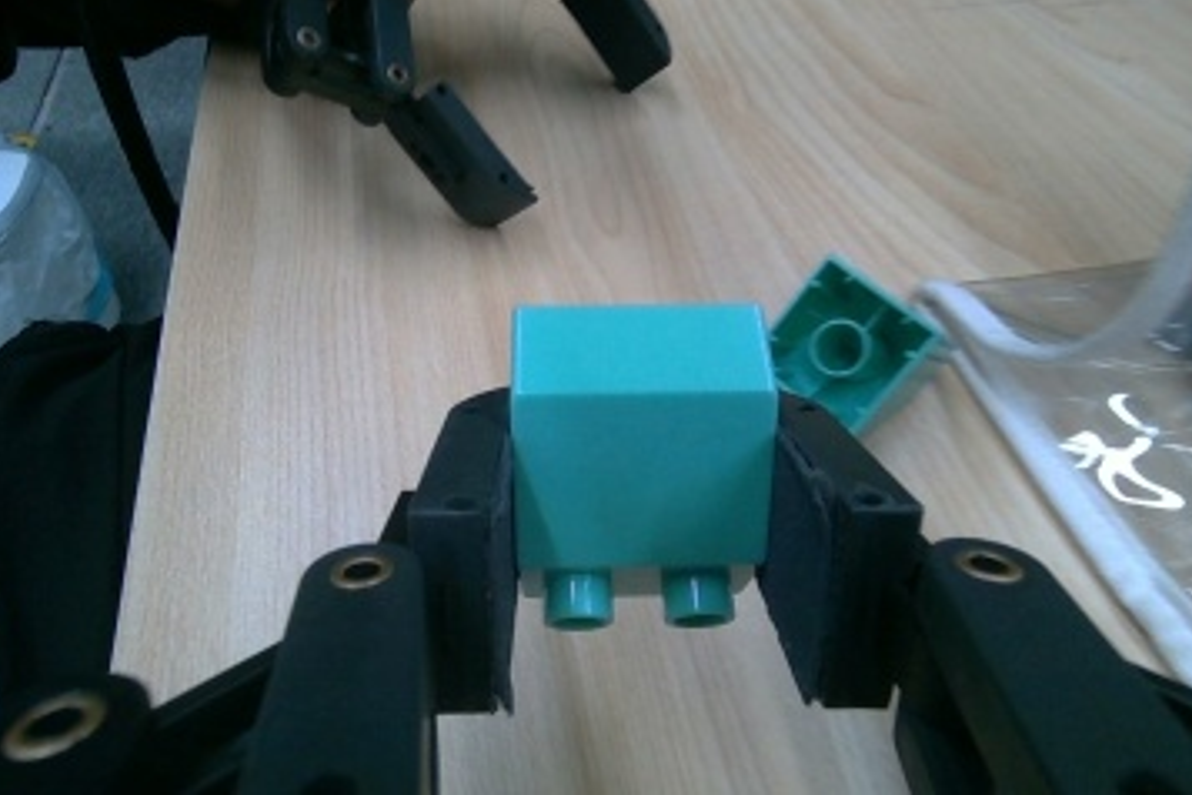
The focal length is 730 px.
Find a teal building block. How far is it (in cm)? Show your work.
Location: (639, 379)
Endpoints: (644, 308), (644, 592)
Apparent span = 592 - 308 = 284 px
Real span: about 3.7 cm
Distance from the camera = focal length * real span / apparent span = 730 * 3.7 / 284 = 9.5 cm
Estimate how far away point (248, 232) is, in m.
0.213
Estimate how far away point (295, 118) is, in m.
0.248
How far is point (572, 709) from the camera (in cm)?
13.6
